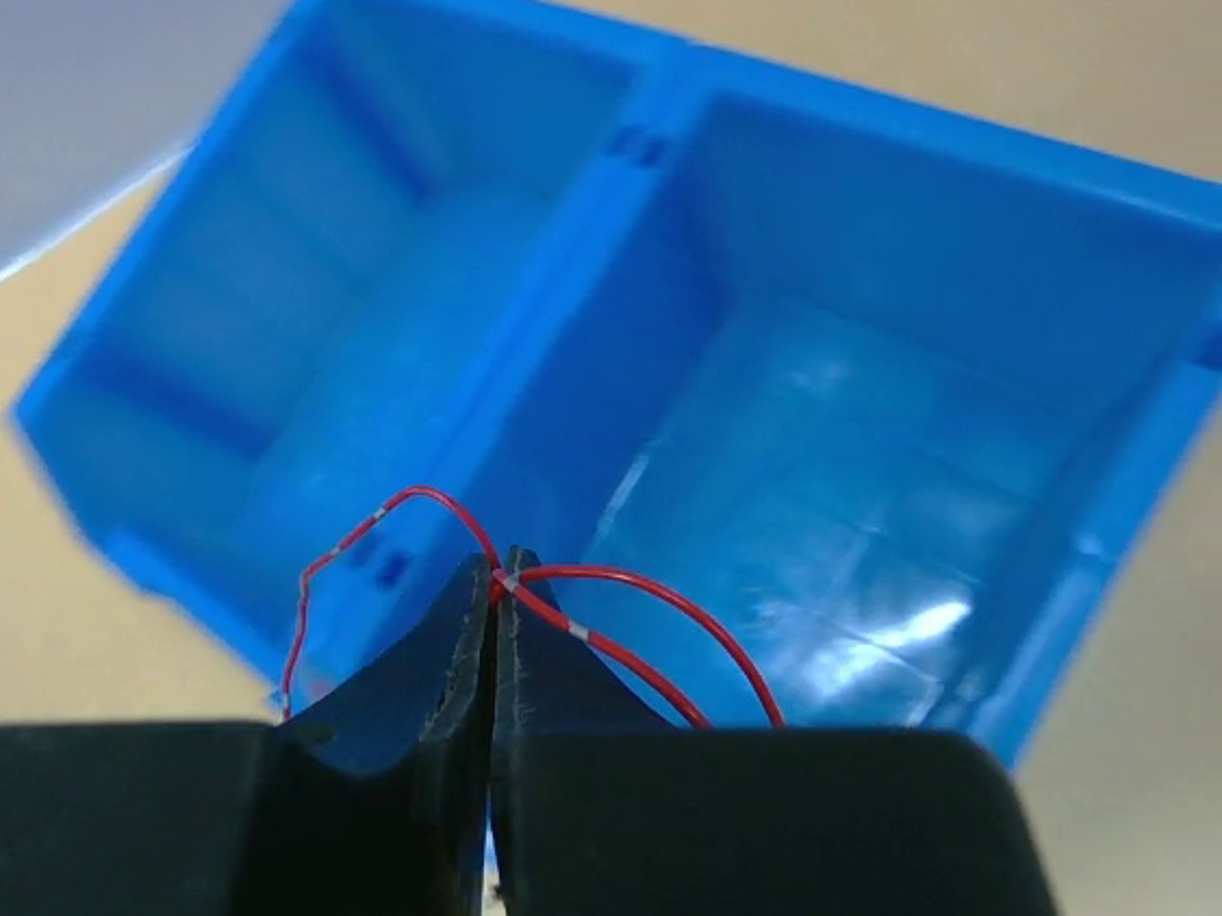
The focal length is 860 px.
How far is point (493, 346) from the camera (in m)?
0.236
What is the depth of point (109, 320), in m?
0.290
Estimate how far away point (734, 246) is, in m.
0.301
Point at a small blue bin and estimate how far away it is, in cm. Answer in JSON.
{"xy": [847, 361], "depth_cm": 31.3}
